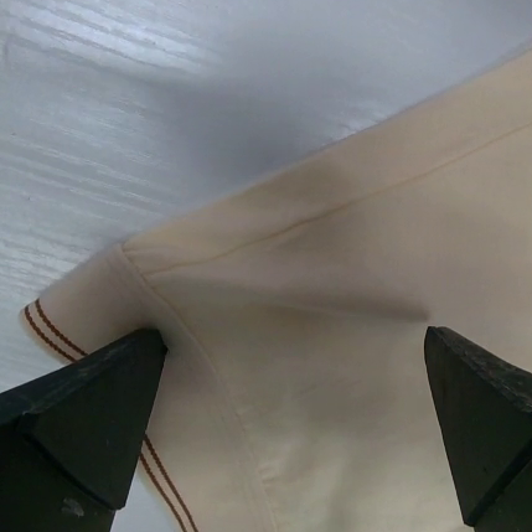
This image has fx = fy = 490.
To get my fingers lined up with the fabric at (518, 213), which way and how far do I move sideways? Use cm. Don't use digits. Right: eight centimetres.
how far do the fingers have to go forward to get to the fabric
Use cm. Don't use digits. Four centimetres.
